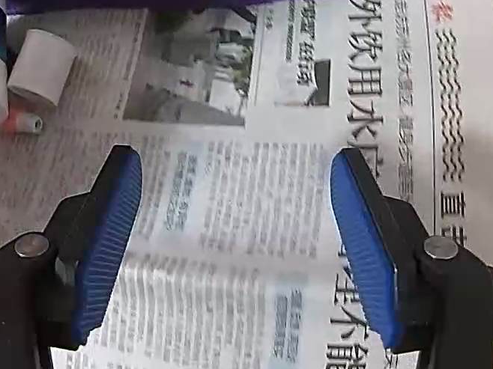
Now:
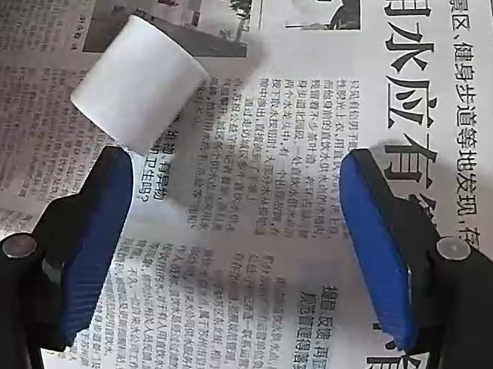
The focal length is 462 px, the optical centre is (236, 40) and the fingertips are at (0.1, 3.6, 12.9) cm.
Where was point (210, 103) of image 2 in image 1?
[217, 159]
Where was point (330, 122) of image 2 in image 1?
[303, 174]
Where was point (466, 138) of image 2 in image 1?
[405, 186]
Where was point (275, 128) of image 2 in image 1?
[264, 178]
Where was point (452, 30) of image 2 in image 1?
[398, 106]
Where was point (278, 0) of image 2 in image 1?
[269, 83]
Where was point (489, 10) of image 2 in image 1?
[429, 89]
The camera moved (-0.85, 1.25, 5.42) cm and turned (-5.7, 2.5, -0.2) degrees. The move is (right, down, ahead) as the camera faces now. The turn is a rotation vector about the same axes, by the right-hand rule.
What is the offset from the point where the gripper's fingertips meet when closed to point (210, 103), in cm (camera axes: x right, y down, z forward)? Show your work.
Match in image 1: (217, 159)
Lens distortion: too large to triangulate
Depth by eye ~ 14.3 cm
Right of the camera = (x - centre x) * depth / focal length = (210 - 236) * 14.3 / 462 = -0.8 cm
Down from the camera = (y - centre y) * depth / focal length = (103 - 40) * 14.3 / 462 = 2.0 cm
From the fingertips = (right, down, depth) - fingertips = (-0.8, 2.0, 14.3) - (0.1, 3.6, 12.9) = (-0.9, -1.6, 1.4) cm
Between the fingers? no
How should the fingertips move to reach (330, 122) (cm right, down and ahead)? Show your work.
Match in image 1: (303, 174)
Lens distortion: small
With the camera's turn undone = (303, 174) rotated by (5.7, -2.5, 0.2) degrees = (281, 125)
Parallax in x = 281 - 330 = -49 px
Pixels from centre = 281 - 236 = 45 px
Depth = (focal length * move right - pixels from centre * move ahead) / parallax = (462 * (-0.85) - 45 * 5.42) / (-49) = (-392.7 - 243.9) / (-49) = -636.6 / (-49) = 13.0 cm
Right of the camera = (x - centre x) * depth / focal length = (330 - 236) * 13.0 / 462 = 2.6 cm
Down from the camera = (y - centre y) * depth / focal length = (122 - 40) * 13.0 / 462 = 2.3 cm
From the fingertips = (right, down, depth) - fingertips = (2.6, 2.3, 13.0) - (0.1, 3.6, 12.9) = (2.5, -1.3, 0.1) cm
Between the fingers? maybe
